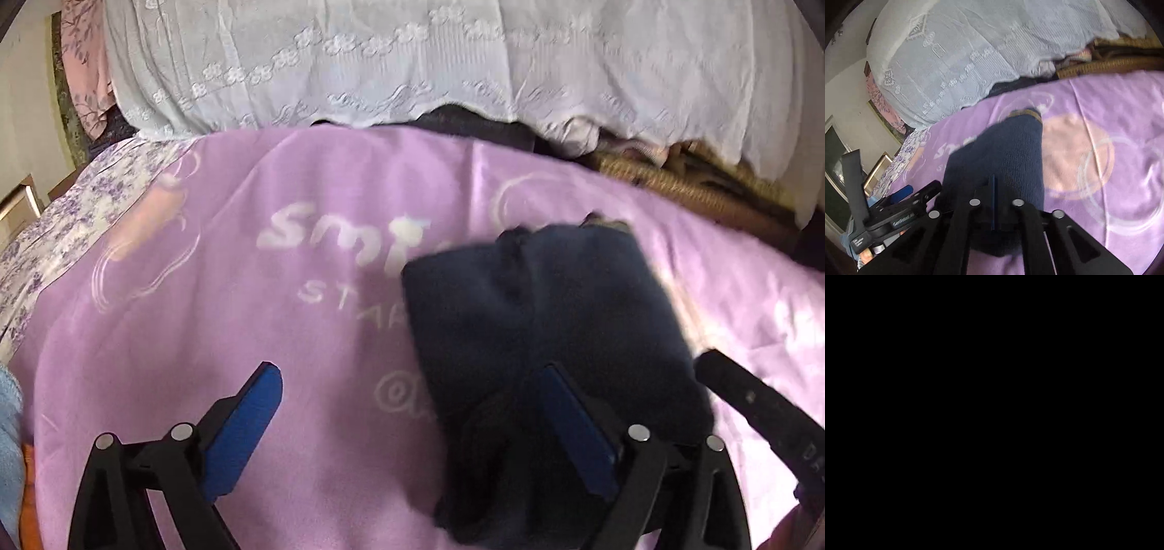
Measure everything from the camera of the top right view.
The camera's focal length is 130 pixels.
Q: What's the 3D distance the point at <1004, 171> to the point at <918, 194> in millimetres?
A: I'd say 107mm.
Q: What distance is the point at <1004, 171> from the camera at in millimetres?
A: 143mm or so.
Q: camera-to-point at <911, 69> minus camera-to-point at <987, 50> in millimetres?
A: Depth difference is 115mm.
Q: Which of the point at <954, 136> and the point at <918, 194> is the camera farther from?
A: The more distant is the point at <954, 136>.
